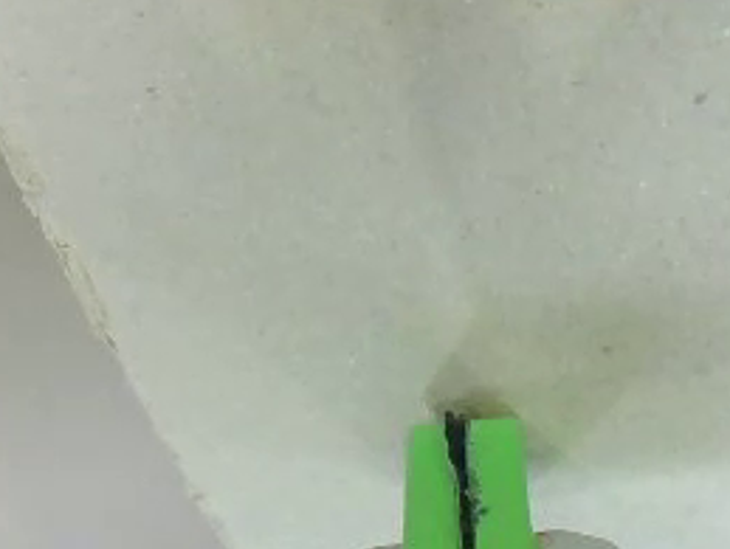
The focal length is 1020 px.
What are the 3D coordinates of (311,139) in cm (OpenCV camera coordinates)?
(-0.7, -1.7, 12.5)

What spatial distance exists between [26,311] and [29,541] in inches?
4.34

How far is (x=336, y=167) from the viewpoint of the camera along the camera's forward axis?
12.8cm

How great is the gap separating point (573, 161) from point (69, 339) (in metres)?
0.193

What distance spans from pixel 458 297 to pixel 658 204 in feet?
0.099

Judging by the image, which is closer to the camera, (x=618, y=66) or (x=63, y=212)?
(x=618, y=66)

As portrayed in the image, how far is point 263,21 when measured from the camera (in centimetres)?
11.6

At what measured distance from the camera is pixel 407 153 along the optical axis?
0.125 m

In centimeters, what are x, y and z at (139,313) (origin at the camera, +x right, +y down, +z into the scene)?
(-3.3, 0.6, 14.7)

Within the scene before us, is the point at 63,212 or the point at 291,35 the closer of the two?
the point at 291,35

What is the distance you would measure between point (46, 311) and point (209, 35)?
17.5cm

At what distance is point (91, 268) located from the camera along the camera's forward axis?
0.469 ft

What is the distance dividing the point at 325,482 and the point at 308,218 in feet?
0.174

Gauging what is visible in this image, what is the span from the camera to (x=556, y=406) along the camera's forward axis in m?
0.149

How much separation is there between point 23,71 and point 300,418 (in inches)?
2.64

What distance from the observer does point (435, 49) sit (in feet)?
0.380

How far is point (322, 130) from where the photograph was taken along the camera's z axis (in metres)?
0.124

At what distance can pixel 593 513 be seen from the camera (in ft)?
0.531

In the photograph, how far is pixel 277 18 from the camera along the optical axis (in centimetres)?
11.6

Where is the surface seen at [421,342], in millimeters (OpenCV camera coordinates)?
(8, 10, 144)
